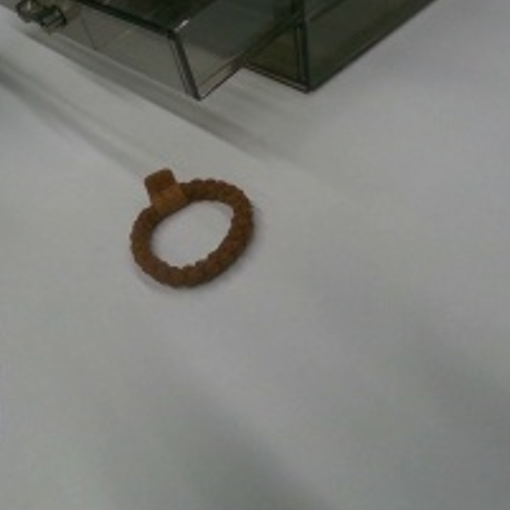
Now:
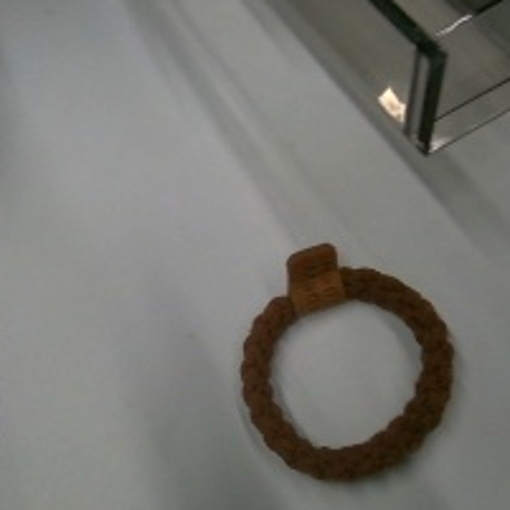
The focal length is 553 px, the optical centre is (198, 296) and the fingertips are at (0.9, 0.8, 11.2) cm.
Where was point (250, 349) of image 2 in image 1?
[134, 237]
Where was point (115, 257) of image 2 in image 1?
[43, 225]
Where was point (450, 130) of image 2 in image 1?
[209, 86]
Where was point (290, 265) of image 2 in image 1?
[147, 183]
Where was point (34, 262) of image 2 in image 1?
out of view
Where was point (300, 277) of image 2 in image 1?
[155, 191]
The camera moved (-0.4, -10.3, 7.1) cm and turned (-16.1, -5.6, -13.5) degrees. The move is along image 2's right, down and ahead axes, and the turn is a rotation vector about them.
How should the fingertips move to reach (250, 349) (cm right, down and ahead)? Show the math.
Same point in image 1: (134, 237)
Lens distortion: small
With the camera's turn undone = (134, 237) rotated by (16.1, 5.6, 13.5) degrees = (221, 64)
Shift in y = 64 - 349 = -285 px
Pixels from centre = 64 - 296 = -232 px
Depth = (focal length · move down - pixels from centre · move ahead) / shift = (553 · (-10.3) - (-232) · 7.1) / (-285) = (-5695.9 - (-1647.2)) / (-285) = -4048.7 / (-285) = 14.2 cm
Right of the camera = (x - centre x) · depth / focal length = (250 - 198) · 14.2 / 553 = 1.3 cm
Down from the camera = (y - centre y) · depth / focal length = (349 - 296) · 14.2 / 553 = 1.4 cm
From the fingertips = (right, down, depth) - fingertips = (1.3, 1.4, 14.2) - (0.9, 0.8, 11.2) = (0.4, 0.6, 3.0) cm
Between the fingers? no
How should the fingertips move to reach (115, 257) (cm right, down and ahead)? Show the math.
Same point in image 1: (43, 225)
Lens distortion: small
With the camera's turn undone = (43, 225) rotated by (16.1, 5.6, 13.5) degrees = (130, 30)
Shift in y = 30 - 257 = -227 px
Pixels from centre = 30 - 296 = -266 px
Depth = (focal length · move down - pixels from centre · move ahead) / shift = (553 · (-10.3) - (-266) · 7.1) / (-227) = (-5695.9 - (-1888.6)) / (-227) = -3807.3 / (-227) = 16.8 cm
Right of the camera = (x - centre x) · depth / focal length = (115 - 198) · 16.8 / 553 = -2.5 cm
Down from the camera = (y - centre y) · depth / focal length = (257 - 296) · 16.8 / 553 = -1.2 cm
From the fingertips = (right, down, depth) - fingertips = (-2.5, -1.2, 16.8) - (0.9, 0.8, 11.2) = (-3.4, -2.0, 5.6) cm
Between the fingers? no
